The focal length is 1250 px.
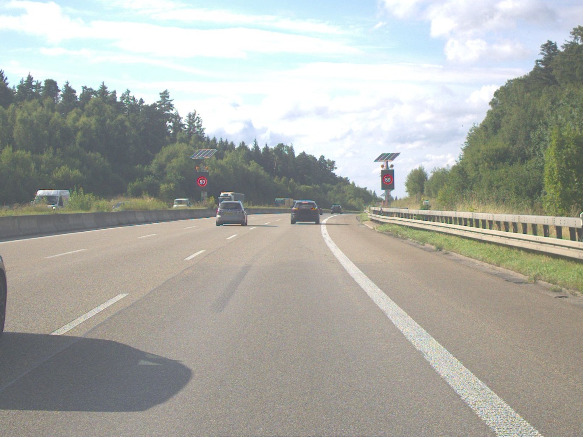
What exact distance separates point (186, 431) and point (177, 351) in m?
4.42

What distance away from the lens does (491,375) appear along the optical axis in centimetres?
1100

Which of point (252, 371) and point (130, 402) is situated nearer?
point (130, 402)

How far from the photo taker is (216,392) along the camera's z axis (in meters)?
9.95

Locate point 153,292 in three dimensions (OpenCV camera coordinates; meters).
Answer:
(-2.24, 1.19, 20.29)

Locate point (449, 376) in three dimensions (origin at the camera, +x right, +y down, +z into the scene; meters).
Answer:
(1.39, 1.37, 10.98)

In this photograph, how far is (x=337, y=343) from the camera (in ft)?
44.0

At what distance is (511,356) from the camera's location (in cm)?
1229

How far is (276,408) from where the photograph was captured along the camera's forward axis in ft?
30.0

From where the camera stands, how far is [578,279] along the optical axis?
21.5 meters

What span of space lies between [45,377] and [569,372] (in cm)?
466

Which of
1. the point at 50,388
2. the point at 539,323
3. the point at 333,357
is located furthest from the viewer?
the point at 539,323

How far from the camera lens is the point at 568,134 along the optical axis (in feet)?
212

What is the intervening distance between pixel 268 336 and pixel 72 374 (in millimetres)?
3518

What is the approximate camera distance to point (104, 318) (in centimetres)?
1579

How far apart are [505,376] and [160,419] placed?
361cm

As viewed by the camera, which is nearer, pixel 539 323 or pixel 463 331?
pixel 463 331

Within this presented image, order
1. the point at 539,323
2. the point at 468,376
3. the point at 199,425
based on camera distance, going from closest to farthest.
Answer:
the point at 199,425, the point at 468,376, the point at 539,323

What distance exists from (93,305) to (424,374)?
794cm

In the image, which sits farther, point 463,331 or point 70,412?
point 463,331

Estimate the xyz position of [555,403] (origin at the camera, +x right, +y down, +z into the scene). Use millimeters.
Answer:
(2011, 1402, 9526)

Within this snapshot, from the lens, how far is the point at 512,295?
2017cm

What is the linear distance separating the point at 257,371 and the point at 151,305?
6961 mm
